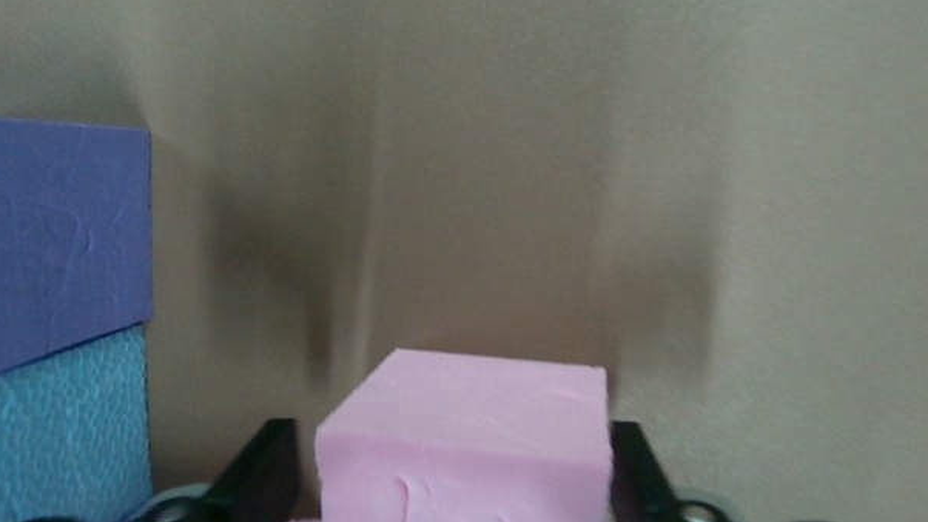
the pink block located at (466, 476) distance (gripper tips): 1.9 in
